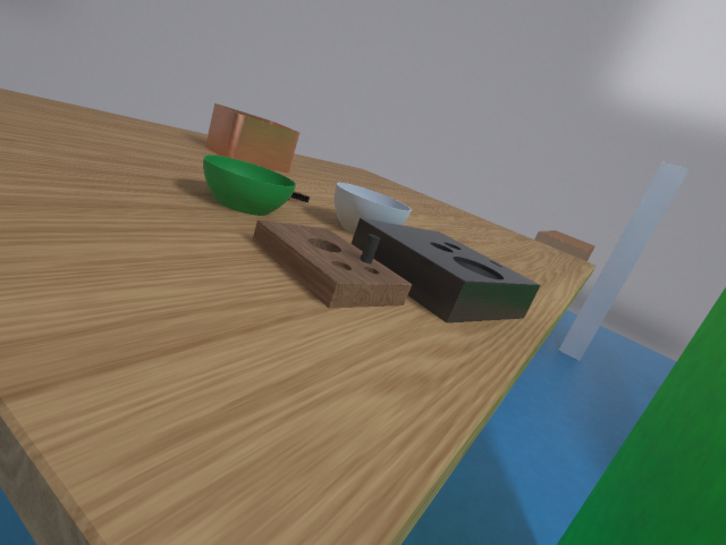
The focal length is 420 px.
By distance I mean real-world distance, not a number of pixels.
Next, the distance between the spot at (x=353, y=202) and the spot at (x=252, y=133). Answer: 32 cm
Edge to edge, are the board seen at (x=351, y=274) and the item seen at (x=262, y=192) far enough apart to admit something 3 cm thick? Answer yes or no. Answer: Yes
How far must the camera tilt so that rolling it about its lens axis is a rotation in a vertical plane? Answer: 17°
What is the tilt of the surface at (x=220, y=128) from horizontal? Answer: 90°
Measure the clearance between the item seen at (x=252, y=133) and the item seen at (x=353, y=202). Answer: 25 cm
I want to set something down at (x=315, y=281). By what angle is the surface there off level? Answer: 90°
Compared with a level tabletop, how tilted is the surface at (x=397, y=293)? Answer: 90°
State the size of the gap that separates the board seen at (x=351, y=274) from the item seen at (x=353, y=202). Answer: 8 cm
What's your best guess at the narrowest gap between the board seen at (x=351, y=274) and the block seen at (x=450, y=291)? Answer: 2 cm
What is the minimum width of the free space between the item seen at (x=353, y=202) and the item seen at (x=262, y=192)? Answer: 6 cm
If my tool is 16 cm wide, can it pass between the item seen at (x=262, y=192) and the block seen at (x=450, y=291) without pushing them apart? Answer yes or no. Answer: No
